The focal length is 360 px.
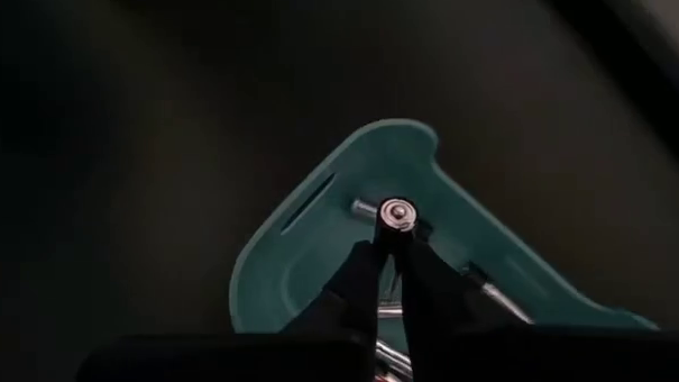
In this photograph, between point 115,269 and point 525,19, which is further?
point 525,19

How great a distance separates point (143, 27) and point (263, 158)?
103 millimetres

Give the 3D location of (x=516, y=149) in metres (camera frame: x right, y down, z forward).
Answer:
(0.107, -0.025, 0.218)

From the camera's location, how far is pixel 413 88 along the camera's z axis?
22.0 centimetres

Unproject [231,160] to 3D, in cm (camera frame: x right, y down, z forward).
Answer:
(-5.7, -1.6, 19.8)

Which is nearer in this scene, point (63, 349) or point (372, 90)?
point (63, 349)

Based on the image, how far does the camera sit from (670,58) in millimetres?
227

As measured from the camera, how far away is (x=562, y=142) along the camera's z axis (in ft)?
0.73

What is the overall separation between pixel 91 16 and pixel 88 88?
0.04 m

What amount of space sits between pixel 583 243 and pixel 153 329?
0.774ft

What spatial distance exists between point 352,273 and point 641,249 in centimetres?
22.0

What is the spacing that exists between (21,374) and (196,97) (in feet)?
0.50

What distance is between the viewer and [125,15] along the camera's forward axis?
0.688ft

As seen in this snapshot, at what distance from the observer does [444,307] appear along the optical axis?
6.6 cm

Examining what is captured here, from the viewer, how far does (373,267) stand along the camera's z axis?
8.6 cm

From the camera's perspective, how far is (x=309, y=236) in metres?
0.19

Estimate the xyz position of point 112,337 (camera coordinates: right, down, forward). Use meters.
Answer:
(-0.106, 0.069, 0.172)

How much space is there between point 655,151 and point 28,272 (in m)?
0.36

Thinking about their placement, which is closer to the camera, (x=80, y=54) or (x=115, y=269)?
(x=115, y=269)

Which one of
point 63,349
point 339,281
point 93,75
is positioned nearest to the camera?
point 339,281

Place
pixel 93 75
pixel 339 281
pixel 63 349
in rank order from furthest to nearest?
pixel 93 75, pixel 63 349, pixel 339 281

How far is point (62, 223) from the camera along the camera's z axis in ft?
0.59

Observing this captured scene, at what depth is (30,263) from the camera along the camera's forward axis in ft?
0.57
